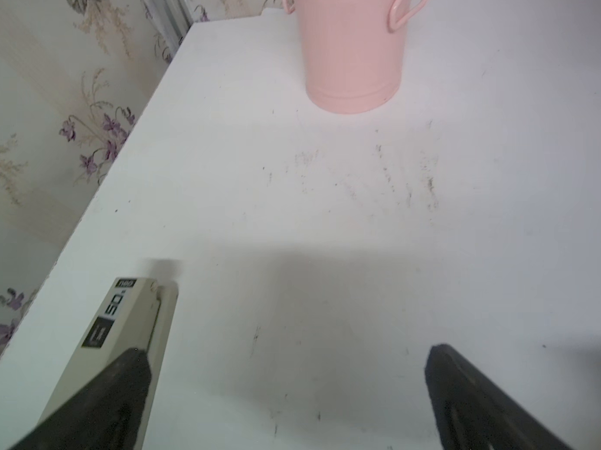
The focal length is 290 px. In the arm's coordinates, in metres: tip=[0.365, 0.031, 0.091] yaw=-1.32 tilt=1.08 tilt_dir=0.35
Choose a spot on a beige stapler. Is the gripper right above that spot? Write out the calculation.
Beige stapler: at (130, 321)
Going straight down, the gripper lands at: (318, 380)
Error right in the image: about -0.105 m
Error up in the image: about 0.028 m
Image right, in the arm's axes = (cos(yaw), sin(yaw)) = (cos(-1.32), sin(-1.32)) = (0.248, -0.969)
Image up, in the arm's axes = (-sin(yaw), cos(yaw)) = (0.969, 0.248)
Move = error right * image right + error up * image up = -0.105 * (0.248, -0.969) + 0.028 * (0.969, 0.248) = (0.001, 0.109) m
New position = tip + move = (0.365, 0.031) + (0.001, 0.109) = (0.366, 0.140) m
Distance to move = sqrt(0.001^2 + 0.109^2) = 0.109 m
Lined up (within 0.02 m)? 0.109 >= 0.02, so no
